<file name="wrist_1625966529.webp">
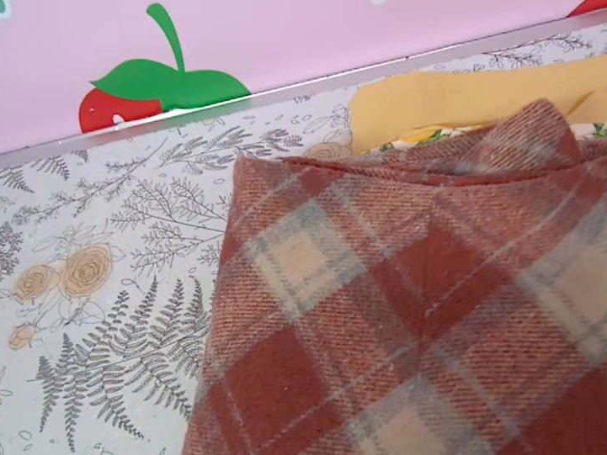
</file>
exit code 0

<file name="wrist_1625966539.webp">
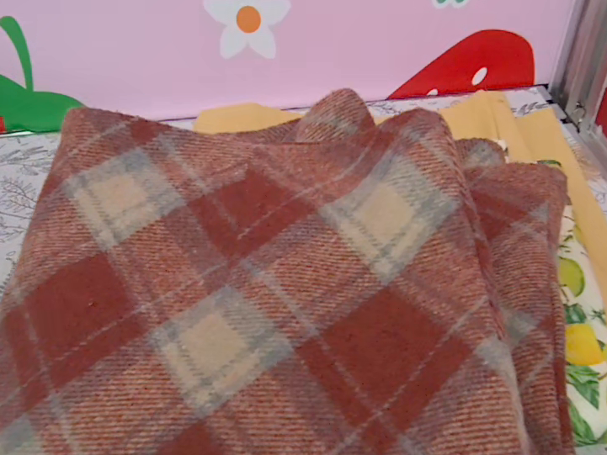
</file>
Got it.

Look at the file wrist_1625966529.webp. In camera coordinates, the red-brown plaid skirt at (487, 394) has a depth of 20.8 centimetres.
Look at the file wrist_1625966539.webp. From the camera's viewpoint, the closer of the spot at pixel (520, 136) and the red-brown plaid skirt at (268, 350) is the red-brown plaid skirt at (268, 350).
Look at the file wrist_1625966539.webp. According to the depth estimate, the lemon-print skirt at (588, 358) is 23.5 centimetres from the camera.
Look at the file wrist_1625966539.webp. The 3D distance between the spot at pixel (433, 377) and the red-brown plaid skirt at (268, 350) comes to 6.2 centimetres.
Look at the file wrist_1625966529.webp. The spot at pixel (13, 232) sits 43.5 centimetres from the camera.
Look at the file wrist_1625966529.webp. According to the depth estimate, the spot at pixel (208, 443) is 24.6 centimetres from the camera.
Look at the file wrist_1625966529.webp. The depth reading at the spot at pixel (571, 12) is 42.9 centimetres.
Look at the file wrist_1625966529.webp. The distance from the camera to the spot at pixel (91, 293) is 38.0 centimetres.
